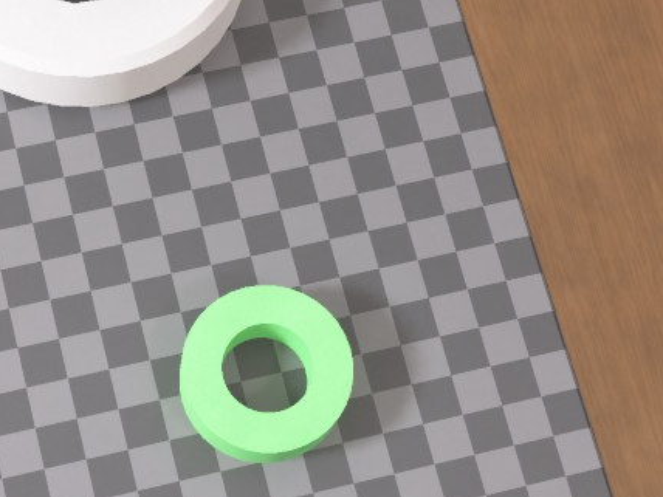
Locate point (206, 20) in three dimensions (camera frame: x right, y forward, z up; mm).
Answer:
(-45, 587, 82)

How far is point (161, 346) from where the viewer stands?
1.903ft

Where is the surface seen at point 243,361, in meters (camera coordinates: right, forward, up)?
(-0.031, 0.582, -0.041)

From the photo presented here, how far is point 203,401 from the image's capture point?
0.556 meters

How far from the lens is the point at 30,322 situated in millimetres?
576

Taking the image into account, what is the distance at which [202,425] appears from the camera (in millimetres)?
558

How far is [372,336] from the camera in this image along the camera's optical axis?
1.940 ft

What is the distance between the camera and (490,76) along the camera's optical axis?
5.416 feet

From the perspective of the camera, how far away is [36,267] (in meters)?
0.583

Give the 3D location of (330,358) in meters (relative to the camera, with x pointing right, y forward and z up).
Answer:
(0.000, 0.567, -0.038)

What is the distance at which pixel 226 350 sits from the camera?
0.574 m

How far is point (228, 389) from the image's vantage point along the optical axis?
1.897 feet
